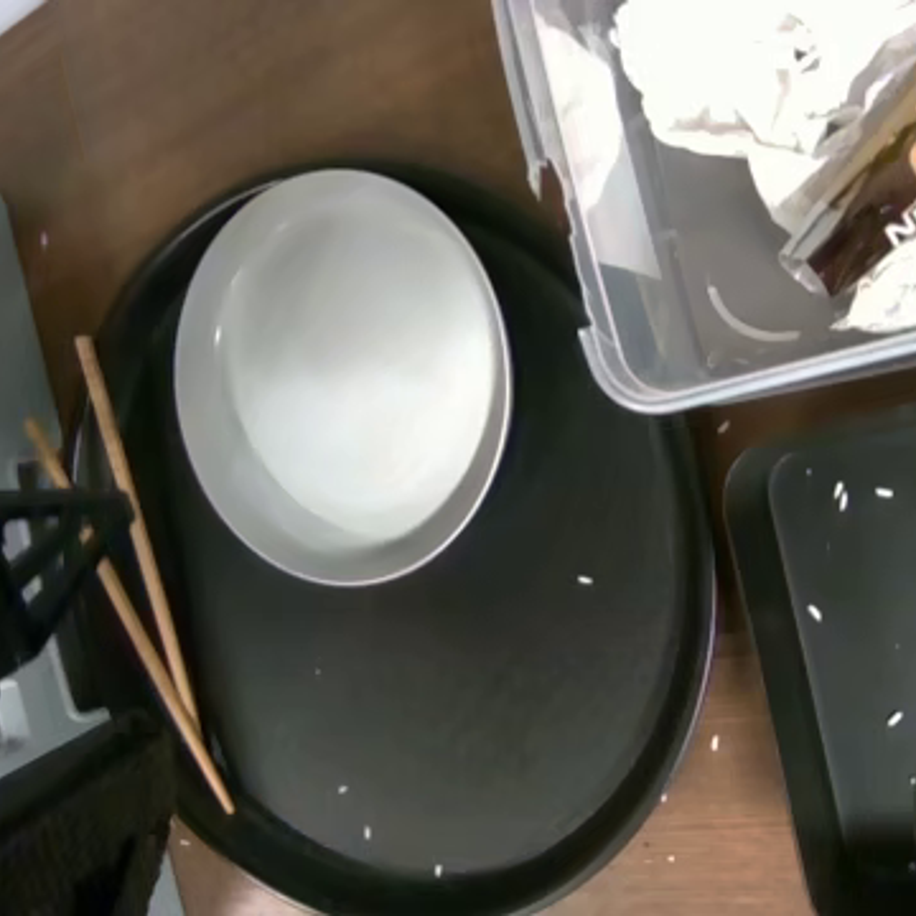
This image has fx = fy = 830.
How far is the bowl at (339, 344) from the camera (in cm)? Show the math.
True span: about 18.8 cm
Edge pixels: (343, 171), (343, 583)
Apparent span = 583 - 171 = 412 px
Distance = focal length * true span / apparent span = 830 * 18.8 / 412 = 37.9 cm
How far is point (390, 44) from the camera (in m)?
0.38
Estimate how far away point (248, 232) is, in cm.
39.4
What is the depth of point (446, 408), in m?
0.37
